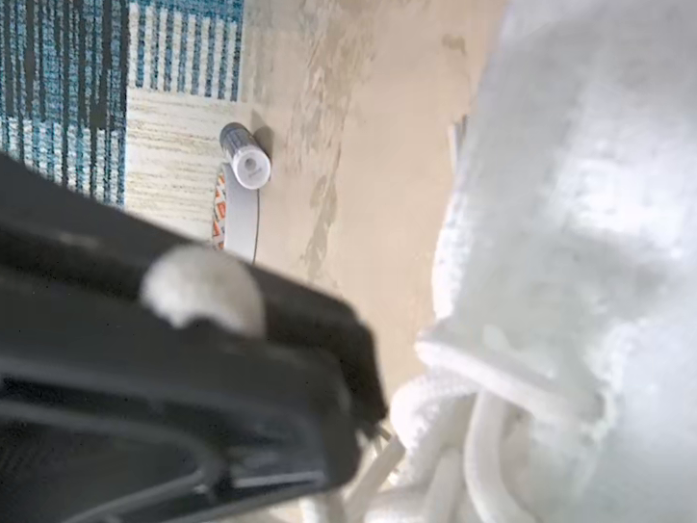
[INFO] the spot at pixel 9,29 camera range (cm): 63
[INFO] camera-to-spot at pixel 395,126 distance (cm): 26
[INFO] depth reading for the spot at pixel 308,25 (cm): 39
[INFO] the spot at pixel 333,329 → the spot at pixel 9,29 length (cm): 68
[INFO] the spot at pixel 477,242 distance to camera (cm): 11
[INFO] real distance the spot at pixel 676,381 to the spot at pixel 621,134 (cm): 4
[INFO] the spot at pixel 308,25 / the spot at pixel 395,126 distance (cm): 16
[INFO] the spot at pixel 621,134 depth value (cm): 10
